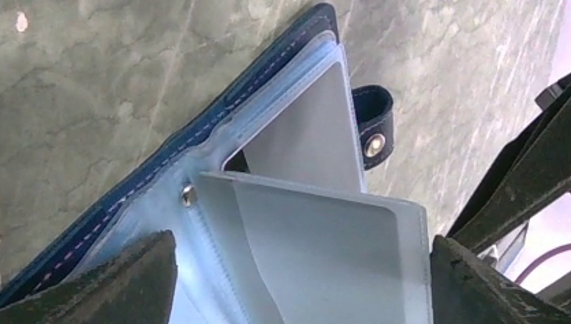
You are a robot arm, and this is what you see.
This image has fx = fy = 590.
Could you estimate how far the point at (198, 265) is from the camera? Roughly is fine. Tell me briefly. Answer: Close to 0.17 m.
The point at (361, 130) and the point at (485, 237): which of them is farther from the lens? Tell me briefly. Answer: The point at (361, 130), by depth.
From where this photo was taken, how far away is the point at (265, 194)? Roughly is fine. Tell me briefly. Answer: 0.15 m, roughly.
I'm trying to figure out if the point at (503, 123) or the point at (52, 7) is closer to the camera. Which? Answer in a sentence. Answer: The point at (52, 7) sits closer.
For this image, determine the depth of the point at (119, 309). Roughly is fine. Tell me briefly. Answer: Depth: 0.11 m.
